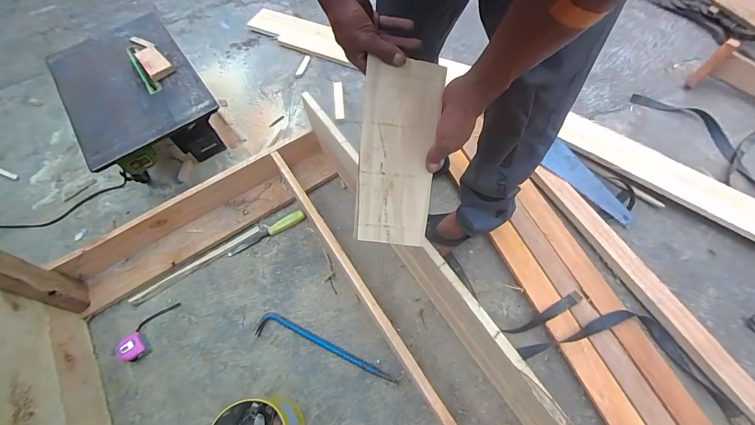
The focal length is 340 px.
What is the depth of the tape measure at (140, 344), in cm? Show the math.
Edge pixels: (116, 357), (181, 303)
Actual size ≈ 20.6 cm
Size in pixels = sqrt((181 - 116)^2 + (357 - 303)^2) = 85 px
Distance from the camera = focal length * actual size / size in pixels = 340 * 20.6 / 85 = 82.4 cm
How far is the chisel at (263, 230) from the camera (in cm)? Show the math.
Edge pixels: (228, 252), (305, 214)
Actual size ≈ 24.2 cm
Size in pixels = sqrt((305 - 228)^2 + (252 - 214)^2) = 86 px
Distance from the camera = focal length * actual size / size in pixels = 340 * 24.2 / 86 = 95.7 cm
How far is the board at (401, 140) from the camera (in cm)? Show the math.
Edge pixels: (408, 58), (388, 243)
Actual size ≈ 29.1 cm
Size in pixels = sqrt((408 - 388)^2 + (243 - 58)^2) = 186 px
Distance from the camera = focal length * actual size / size in pixels = 340 * 29.1 / 186 = 53.2 cm
